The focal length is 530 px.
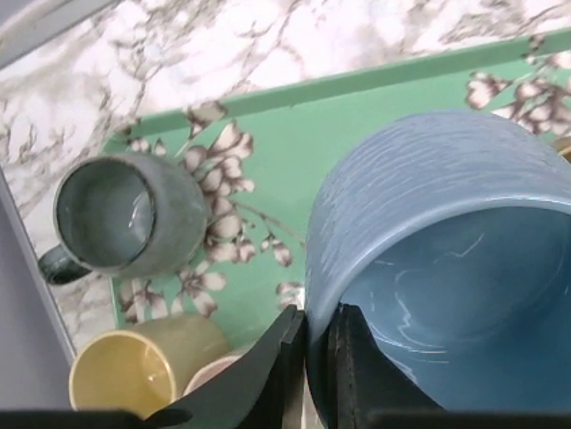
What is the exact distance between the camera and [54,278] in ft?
1.344

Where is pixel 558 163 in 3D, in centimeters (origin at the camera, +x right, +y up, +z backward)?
(7.4, 1.4, -13.8)

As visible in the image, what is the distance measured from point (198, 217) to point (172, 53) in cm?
15.6

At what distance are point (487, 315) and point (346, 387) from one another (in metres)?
0.123

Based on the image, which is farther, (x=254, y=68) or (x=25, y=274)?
(x=25, y=274)

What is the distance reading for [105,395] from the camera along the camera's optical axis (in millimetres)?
391

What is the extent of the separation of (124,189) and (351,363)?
0.377 meters

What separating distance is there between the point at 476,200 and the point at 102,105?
0.440 m

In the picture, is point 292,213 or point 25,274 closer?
point 292,213

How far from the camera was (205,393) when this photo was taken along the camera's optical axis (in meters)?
0.085

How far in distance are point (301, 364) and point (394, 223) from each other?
40mm

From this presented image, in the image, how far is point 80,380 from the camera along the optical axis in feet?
1.238

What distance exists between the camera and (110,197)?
439mm

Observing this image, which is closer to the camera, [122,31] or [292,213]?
[292,213]

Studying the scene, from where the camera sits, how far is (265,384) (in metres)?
0.087

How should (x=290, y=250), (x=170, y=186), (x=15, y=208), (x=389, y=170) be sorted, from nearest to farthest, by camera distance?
(x=389, y=170)
(x=170, y=186)
(x=290, y=250)
(x=15, y=208)

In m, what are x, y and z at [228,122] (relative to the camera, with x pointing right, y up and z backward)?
(-0.046, 0.075, -0.453)

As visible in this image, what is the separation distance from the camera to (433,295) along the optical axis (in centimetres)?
19.2

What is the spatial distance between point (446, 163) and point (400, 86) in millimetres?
300

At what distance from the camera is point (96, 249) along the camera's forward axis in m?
0.411

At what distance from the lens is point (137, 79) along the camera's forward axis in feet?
1.589

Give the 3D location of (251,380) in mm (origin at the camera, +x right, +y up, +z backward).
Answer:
(-6, -28, -89)

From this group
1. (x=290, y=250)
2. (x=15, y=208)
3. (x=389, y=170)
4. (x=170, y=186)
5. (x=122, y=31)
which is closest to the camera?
(x=389, y=170)
